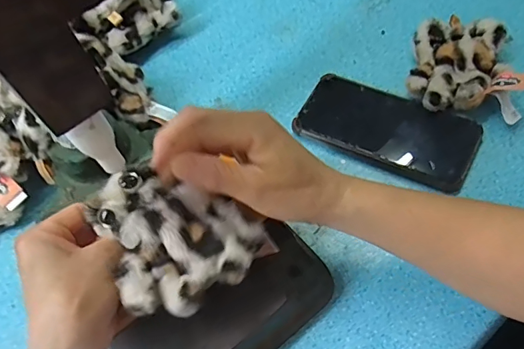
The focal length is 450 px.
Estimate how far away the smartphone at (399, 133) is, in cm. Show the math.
Edges: (306, 100), (472, 165)
True size parallel to the image plane ≈ 16.9 cm
Size in the image = √((472 − 306)² + (165 − 100)²) = 178 px
Distance = focal length × true size / size in the image = 450 × 16.9 / 178 = 42.7 cm
